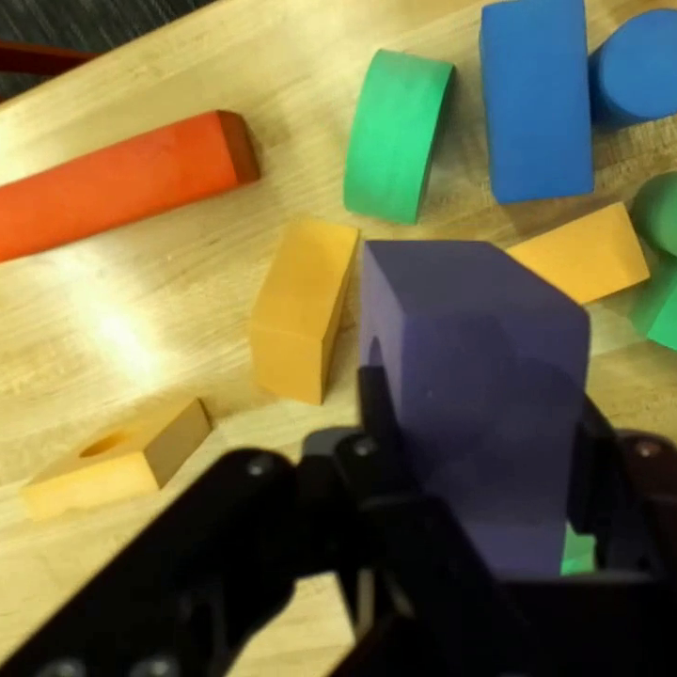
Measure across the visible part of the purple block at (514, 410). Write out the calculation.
Real span ≈ 3.8 cm
Edges: (394, 408), (580, 412)
Span in pixels = √((580 - 394)² + (412 - 408)²) = 186 px
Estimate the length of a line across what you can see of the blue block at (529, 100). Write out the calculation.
Real span ≈ 3.8 cm
Edges: (484, 103), (588, 97)
Span in pixels = √((588 - 484)² + (103 - 97)²) = 104 px
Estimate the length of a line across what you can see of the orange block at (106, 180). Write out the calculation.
Real span ≈ 3.7 cm
Edges: (96, 150), (121, 223)
Span in pixels = √((121 - 96)² + (223 - 150)²) = 77 px
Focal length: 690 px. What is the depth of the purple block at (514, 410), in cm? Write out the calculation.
Distance = focal length · real span / span in pixels = 690 · 3.8 / 186 = 14.1 cm
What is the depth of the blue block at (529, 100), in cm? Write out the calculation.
Distance = focal length · real span / span in pixels = 690 · 3.8 / 104 = 25.2 cm
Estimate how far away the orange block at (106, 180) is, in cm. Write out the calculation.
Distance = focal length · real span / span in pixels = 690 · 3.7 / 77 = 33.2 cm
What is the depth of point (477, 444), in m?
0.143
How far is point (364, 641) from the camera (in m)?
0.085
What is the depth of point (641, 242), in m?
0.336
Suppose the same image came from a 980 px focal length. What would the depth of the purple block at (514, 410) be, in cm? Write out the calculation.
Distance = focal length · real span / span in pixels = 980 · 3.8 / 186 = 20.0 cm
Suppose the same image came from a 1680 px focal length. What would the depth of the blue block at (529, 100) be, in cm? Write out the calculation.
Distance = focal length · real span / span in pixels = 1680 · 3.8 / 104 = 61.4 cm
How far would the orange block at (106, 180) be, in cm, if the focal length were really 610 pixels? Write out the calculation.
Distance = focal length · real span / span in pixels = 610 · 3.7 / 77 = 29.3 cm
